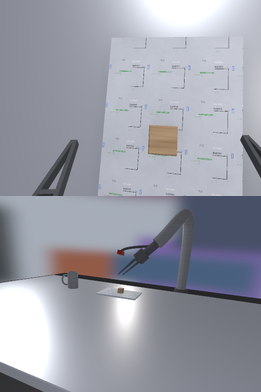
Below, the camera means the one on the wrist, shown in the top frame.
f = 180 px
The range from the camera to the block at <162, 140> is 18.4 centimetres.
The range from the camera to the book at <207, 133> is 20.2 centimetres.
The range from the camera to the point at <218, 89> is 20.7 centimetres.
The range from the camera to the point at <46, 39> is 28.0 centimetres.
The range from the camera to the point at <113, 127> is 22.9 centimetres.
